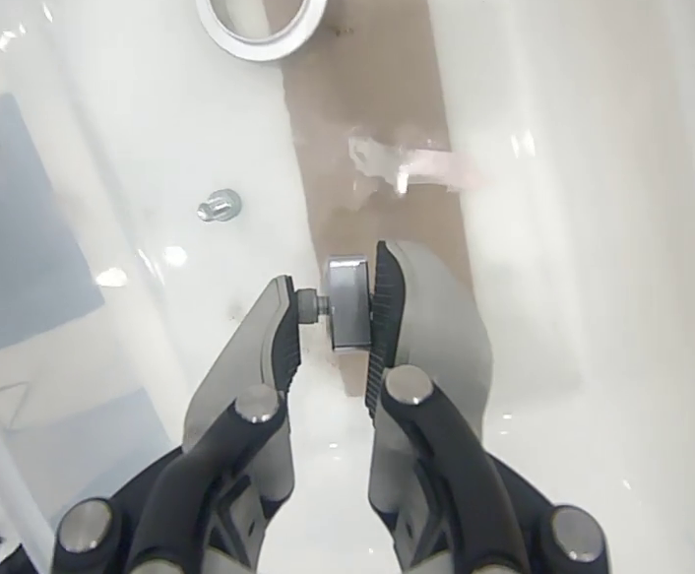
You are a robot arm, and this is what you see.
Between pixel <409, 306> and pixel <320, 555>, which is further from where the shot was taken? pixel <320, 555>
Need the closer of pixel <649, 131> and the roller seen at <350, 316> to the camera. the roller seen at <350, 316>
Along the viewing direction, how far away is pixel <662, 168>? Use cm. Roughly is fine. 17cm
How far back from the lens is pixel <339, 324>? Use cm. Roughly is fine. 13cm
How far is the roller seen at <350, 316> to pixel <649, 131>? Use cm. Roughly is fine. 13cm
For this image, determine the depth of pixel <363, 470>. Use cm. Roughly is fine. 23cm
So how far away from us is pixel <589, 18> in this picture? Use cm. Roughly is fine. 16cm
